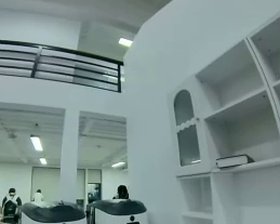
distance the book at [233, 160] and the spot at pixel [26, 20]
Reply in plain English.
That's roughly 4.23 m.

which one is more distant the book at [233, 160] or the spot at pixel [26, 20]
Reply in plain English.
The spot at pixel [26, 20] is further.

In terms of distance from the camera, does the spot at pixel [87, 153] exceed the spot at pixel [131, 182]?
yes

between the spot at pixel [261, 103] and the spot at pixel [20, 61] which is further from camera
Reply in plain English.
The spot at pixel [20, 61] is deeper.

